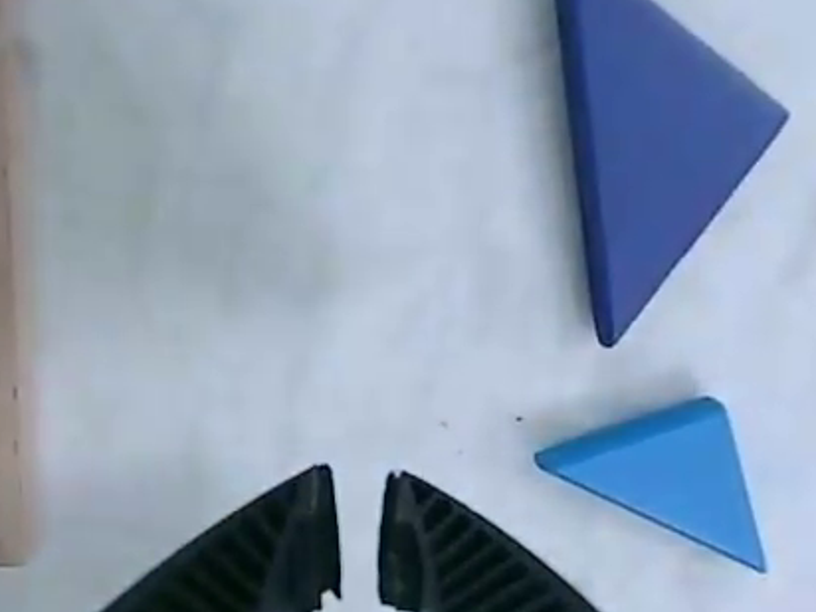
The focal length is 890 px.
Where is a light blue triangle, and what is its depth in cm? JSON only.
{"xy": [664, 474], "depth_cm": 16.0}
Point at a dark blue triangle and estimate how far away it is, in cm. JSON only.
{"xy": [654, 129], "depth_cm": 14.7}
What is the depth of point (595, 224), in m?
0.152
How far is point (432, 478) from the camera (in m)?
0.168
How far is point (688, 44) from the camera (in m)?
0.145
